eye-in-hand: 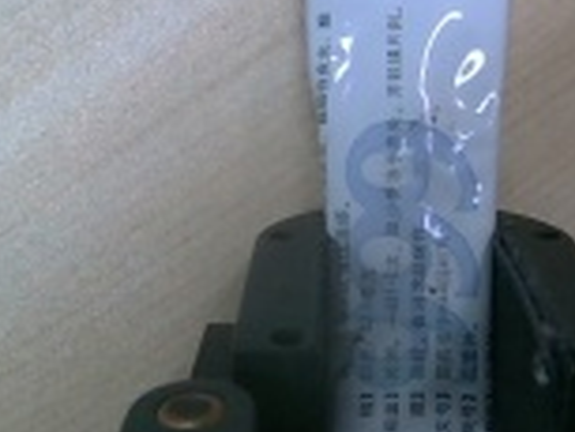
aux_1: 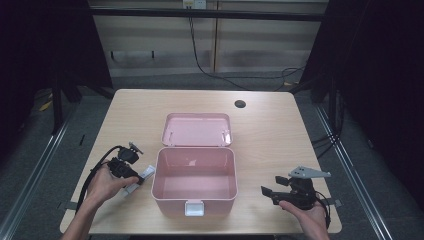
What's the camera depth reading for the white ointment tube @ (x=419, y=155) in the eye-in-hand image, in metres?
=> 0.09
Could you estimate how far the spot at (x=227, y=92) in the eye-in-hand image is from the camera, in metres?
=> 0.11
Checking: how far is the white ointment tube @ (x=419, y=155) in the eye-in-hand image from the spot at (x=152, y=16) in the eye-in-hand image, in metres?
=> 0.04
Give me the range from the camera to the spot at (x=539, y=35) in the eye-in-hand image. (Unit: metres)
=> 0.11
